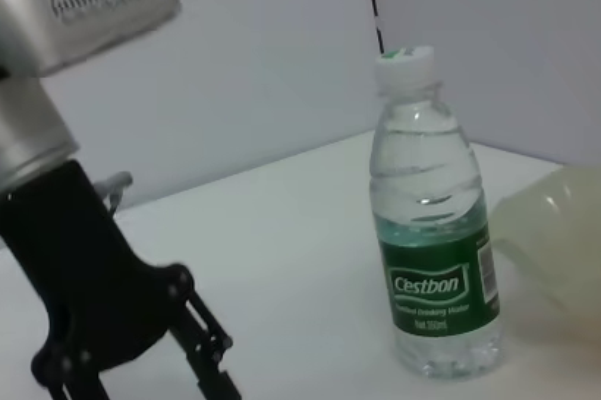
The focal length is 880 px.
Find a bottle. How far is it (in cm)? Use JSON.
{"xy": [428, 198], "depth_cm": 45.6}
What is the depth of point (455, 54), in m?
0.878
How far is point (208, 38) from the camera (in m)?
0.930
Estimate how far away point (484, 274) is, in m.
0.471
